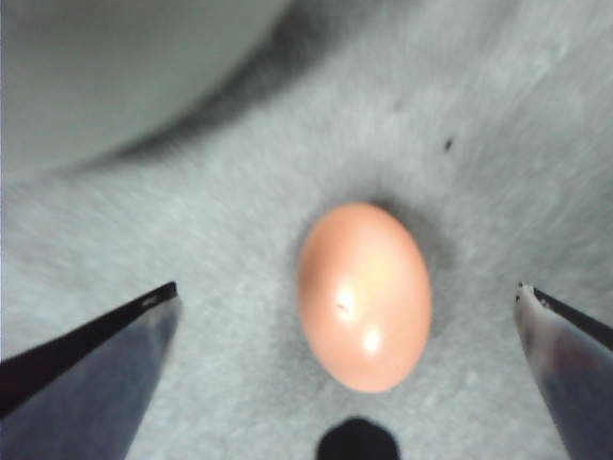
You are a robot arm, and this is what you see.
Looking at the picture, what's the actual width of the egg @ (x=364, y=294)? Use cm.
roughly 4.4 cm
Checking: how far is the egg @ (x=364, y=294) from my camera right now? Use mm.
Approximately 149 mm.
